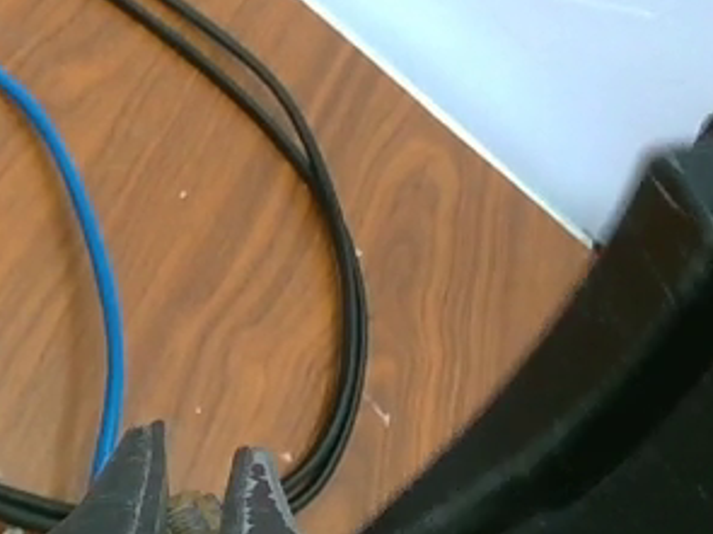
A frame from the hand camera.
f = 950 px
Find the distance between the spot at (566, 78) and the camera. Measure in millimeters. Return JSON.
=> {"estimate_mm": 631}
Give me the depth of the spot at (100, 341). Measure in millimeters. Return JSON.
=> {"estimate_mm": 354}
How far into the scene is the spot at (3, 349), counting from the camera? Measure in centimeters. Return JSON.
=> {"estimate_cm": 32.6}
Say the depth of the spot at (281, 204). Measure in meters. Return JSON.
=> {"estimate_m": 0.461}
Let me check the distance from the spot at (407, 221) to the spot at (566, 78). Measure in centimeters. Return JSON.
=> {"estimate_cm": 18.3}
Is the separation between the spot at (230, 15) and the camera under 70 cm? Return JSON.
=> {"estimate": true}
